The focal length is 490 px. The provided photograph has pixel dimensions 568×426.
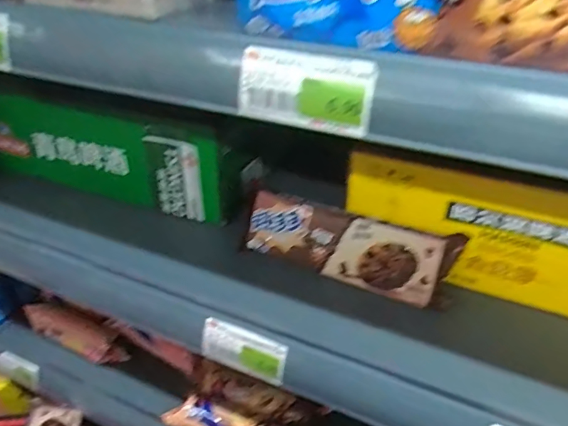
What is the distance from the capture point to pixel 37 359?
677 mm

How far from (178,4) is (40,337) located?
53.7 centimetres

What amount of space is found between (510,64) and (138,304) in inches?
15.10

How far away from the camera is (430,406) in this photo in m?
0.388

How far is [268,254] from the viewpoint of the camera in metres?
0.499

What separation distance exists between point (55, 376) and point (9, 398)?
0.257m

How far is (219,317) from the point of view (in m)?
0.449

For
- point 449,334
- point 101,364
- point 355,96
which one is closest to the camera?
point 355,96

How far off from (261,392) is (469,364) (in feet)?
0.911

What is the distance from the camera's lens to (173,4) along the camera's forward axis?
0.350m

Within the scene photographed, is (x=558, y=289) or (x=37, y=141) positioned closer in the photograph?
(x=558, y=289)

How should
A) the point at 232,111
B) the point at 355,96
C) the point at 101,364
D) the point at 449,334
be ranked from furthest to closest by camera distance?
the point at 101,364 → the point at 449,334 → the point at 232,111 → the point at 355,96

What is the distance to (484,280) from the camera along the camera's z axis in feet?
1.508

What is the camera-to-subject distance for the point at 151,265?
0.491 m

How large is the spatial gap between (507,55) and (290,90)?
11.5 centimetres

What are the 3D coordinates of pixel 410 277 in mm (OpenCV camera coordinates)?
(114, 58, 443)

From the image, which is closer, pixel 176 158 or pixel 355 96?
pixel 355 96

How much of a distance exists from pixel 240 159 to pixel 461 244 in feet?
0.825

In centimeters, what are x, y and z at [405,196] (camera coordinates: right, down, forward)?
(11.2, -1.5, 45.1)

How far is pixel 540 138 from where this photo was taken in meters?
0.248

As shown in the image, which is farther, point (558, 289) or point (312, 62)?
point (558, 289)

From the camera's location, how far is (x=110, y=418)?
0.644 metres

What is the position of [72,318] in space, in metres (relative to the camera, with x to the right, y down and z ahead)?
(-0.302, 0.150, 0.695)
